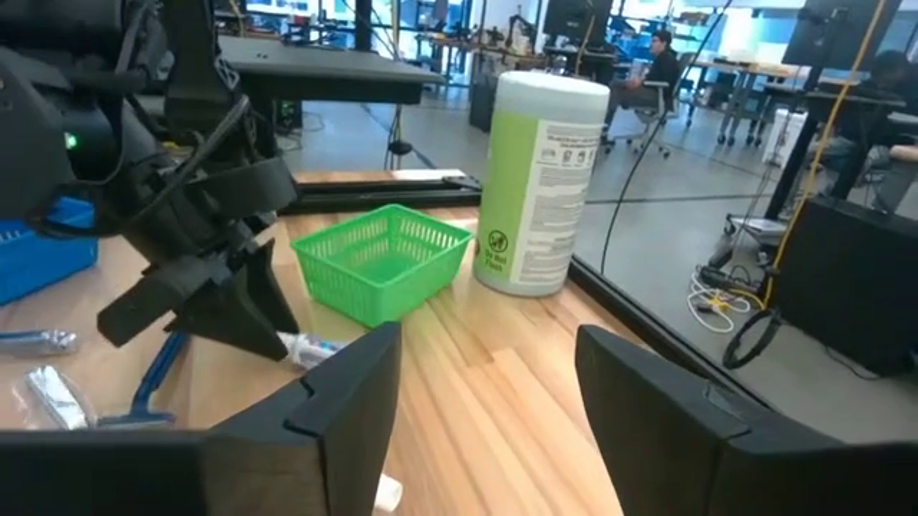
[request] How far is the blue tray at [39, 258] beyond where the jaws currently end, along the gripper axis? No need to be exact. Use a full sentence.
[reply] The forward offset of the blue tray at [39, 258] from the gripper's fingertips along the approach axis is 26 centimeters.
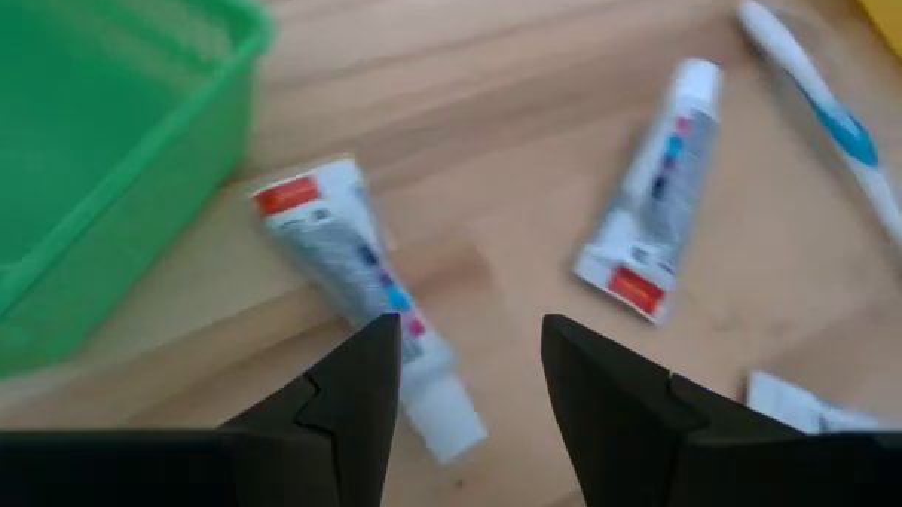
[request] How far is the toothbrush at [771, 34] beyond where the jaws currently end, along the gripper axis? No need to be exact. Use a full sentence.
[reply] The forward offset of the toothbrush at [771, 34] from the gripper's fingertips along the approach axis is 14 centimeters.
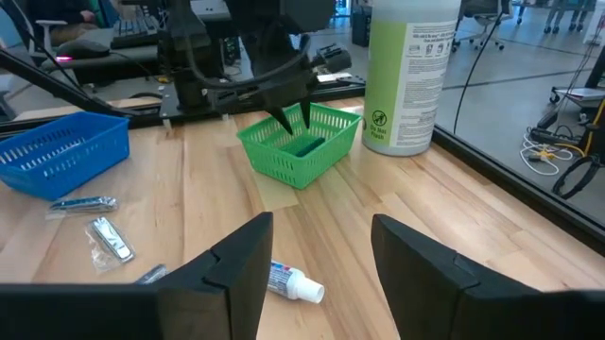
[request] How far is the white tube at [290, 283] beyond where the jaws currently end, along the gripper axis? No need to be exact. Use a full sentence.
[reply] The forward offset of the white tube at [290, 283] from the gripper's fingertips along the approach axis is 11 centimeters.
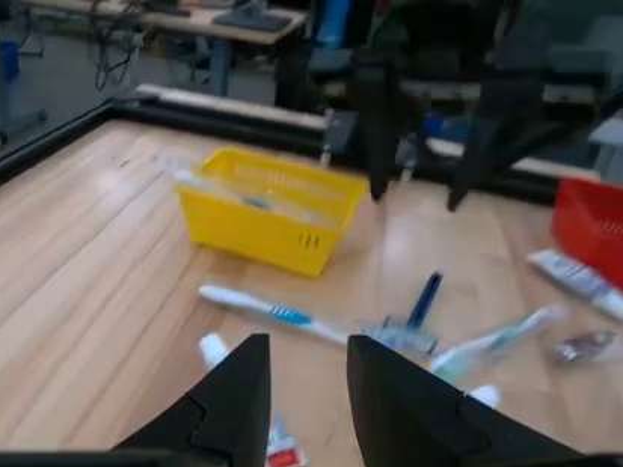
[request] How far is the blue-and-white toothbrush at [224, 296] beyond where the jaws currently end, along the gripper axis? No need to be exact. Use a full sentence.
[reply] The forward offset of the blue-and-white toothbrush at [224, 296] from the gripper's fingertips along the approach axis is 25 centimeters.
